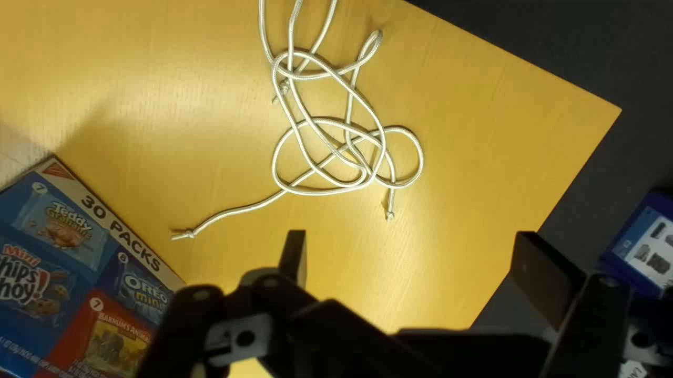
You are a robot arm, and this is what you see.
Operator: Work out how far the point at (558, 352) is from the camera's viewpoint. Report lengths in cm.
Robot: 7.9 cm.
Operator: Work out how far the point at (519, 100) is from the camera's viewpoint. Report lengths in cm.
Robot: 48.5 cm.
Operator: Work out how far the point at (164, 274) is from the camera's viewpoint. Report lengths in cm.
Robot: 51.9 cm.
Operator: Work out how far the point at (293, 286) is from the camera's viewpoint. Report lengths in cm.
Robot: 11.3 cm.
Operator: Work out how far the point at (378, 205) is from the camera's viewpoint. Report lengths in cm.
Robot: 53.3 cm.
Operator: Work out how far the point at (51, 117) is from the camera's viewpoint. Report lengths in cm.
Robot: 44.1 cm.
